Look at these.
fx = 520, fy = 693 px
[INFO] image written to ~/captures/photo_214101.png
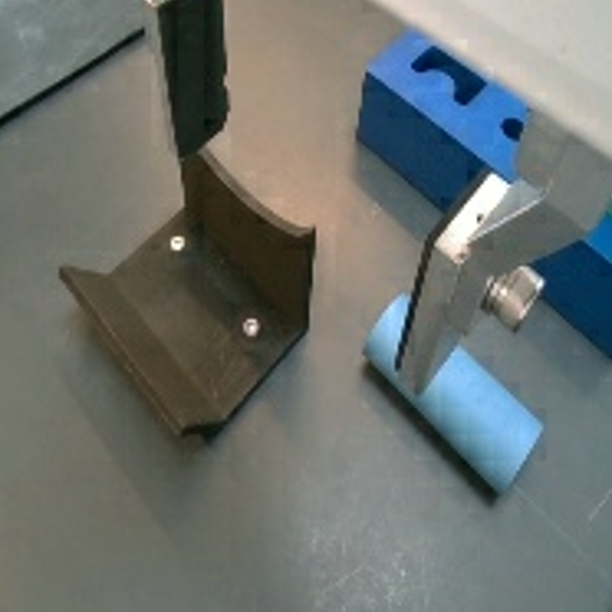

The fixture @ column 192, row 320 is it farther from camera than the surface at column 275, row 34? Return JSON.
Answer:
{"estimate": false}
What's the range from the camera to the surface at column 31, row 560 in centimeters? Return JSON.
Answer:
{"estimate_cm": 26.6}
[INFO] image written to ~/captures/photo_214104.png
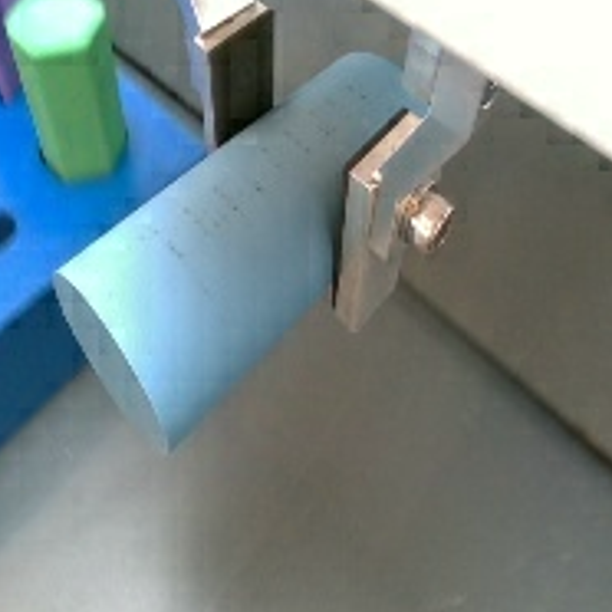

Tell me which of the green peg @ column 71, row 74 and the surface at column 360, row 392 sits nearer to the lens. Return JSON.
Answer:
{"estimate": "green peg @ column 71, row 74"}
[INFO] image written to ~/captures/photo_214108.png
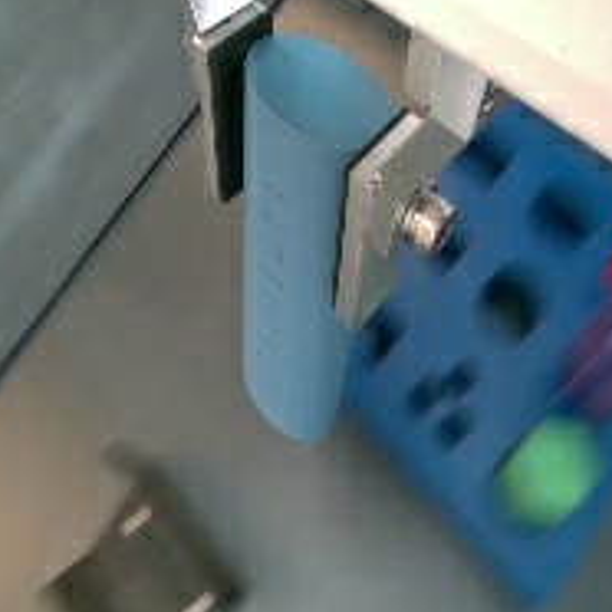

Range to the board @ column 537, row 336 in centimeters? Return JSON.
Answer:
{"estimate_cm": 37.6}
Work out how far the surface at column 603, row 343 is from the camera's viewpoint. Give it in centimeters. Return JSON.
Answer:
{"estimate_cm": 28.8}
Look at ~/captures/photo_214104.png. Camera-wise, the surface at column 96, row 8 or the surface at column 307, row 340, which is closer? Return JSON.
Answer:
{"estimate": "surface at column 96, row 8"}
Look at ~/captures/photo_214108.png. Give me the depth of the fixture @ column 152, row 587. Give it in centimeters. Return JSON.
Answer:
{"estimate_cm": 40.2}
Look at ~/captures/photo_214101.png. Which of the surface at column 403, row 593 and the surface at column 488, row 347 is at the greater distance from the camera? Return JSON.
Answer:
{"estimate": "surface at column 488, row 347"}
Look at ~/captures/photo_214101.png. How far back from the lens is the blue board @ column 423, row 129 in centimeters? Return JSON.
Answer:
{"estimate_cm": 38.2}
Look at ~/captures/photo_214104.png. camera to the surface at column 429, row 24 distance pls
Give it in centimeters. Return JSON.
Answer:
{"estimate_cm": 7.2}
